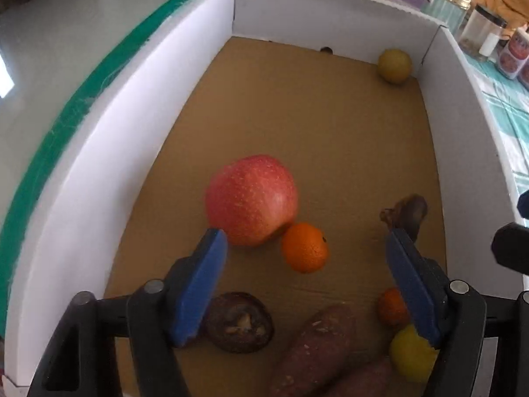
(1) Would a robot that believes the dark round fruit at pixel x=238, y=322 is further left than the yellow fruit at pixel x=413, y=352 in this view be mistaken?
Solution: no
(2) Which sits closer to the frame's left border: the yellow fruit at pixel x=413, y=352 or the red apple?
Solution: the red apple
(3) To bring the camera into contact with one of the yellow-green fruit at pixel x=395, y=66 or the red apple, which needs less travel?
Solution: the red apple
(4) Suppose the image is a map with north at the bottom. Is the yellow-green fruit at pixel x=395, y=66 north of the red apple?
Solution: no
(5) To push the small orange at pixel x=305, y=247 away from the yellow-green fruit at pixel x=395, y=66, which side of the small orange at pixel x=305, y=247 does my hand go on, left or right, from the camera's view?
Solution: right
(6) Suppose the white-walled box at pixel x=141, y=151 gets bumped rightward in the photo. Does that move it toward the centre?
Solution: yes
